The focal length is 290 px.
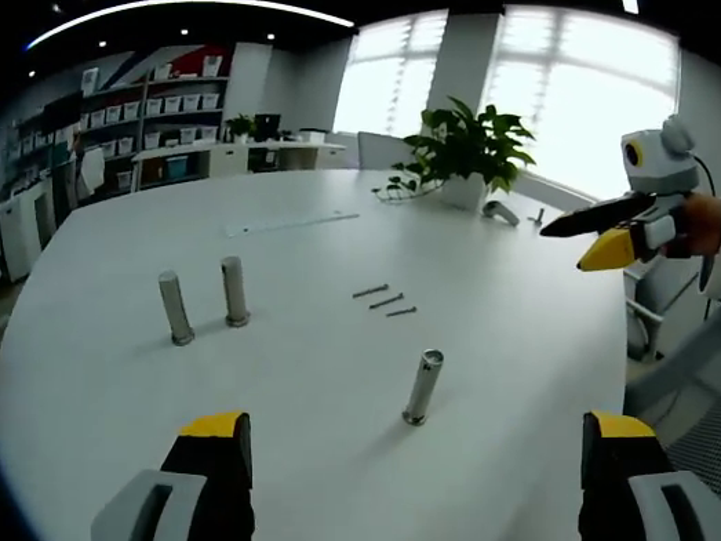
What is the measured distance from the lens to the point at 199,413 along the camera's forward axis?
6.79 inches

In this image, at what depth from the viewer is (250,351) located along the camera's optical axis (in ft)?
0.783

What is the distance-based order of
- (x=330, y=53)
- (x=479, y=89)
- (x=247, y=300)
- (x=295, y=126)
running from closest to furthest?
(x=247, y=300)
(x=479, y=89)
(x=330, y=53)
(x=295, y=126)

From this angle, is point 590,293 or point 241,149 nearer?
point 590,293

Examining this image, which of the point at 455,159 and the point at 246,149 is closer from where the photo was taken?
the point at 455,159

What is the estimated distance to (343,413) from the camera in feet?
0.635

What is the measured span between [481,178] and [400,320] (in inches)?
28.52

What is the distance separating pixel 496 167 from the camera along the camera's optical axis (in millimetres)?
765

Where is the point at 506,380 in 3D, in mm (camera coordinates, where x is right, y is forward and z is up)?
(133, 232, -102)

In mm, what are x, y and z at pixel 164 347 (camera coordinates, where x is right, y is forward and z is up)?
(-187, 222, -65)

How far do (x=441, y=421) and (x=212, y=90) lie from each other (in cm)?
538.1

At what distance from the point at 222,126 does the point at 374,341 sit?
5.111 m

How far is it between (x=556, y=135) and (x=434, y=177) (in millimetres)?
1944

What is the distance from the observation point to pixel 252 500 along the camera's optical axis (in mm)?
124

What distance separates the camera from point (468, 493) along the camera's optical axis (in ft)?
0.448

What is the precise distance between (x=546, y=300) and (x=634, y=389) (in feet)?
0.682

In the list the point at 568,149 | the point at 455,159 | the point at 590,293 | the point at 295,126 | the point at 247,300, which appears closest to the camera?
the point at 247,300

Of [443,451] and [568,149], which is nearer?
[443,451]

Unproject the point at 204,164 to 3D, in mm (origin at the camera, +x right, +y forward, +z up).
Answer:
(-1667, 2612, 1100)

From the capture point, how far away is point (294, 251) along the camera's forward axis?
1.411 ft

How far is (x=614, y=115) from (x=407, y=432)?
2.627 metres

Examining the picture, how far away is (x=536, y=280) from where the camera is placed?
45.0cm

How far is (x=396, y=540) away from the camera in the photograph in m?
0.110
